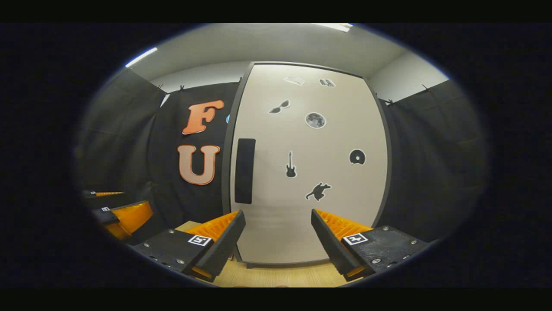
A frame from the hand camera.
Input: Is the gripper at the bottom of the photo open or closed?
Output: The gripper is open, with a wide gap between its two jaws.
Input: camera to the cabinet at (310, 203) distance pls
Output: About 23.3 centimeters.
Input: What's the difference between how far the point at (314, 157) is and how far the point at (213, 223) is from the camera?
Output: About 13.8 centimeters.
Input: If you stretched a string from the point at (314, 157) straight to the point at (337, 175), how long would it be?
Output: About 6.1 centimeters.
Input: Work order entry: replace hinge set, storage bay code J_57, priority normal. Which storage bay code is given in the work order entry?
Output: The storage bay code is J_57.
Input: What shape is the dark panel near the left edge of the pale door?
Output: It is a tall, narrow rectangle.
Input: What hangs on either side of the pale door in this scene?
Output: Dark, black fabric hangs on both sides of it.
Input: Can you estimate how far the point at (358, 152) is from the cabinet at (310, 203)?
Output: About 15.1 centimeters.
